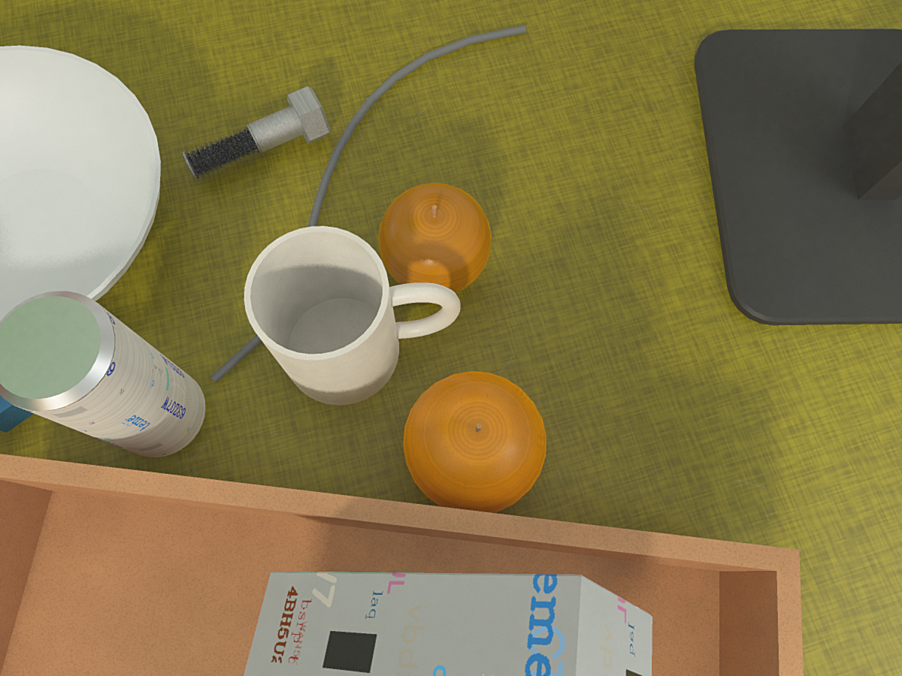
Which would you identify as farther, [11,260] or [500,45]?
[500,45]

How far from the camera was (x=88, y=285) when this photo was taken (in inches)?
17.30

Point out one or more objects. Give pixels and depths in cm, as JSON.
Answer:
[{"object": "mug", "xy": [332, 309], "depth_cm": 44.6}, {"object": "bolt", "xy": [264, 134], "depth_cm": 46.1}]

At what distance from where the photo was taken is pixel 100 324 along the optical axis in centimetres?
30.5

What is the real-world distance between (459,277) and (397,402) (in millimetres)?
84

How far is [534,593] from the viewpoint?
24.8 cm

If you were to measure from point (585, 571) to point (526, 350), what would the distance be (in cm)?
13.3

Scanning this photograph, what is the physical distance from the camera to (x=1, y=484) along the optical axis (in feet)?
1.19

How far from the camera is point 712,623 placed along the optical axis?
39.4 cm

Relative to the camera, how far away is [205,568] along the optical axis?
39.9cm

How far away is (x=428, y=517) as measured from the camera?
339mm

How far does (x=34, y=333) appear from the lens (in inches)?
11.90

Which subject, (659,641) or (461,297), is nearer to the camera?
(659,641)

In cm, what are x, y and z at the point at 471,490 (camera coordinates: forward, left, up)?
(35.8, -1.0, -7.6)

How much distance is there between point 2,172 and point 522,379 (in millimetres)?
363

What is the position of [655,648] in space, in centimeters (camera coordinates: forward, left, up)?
(39.0, -11.0, -16.8)

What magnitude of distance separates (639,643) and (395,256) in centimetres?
23.6
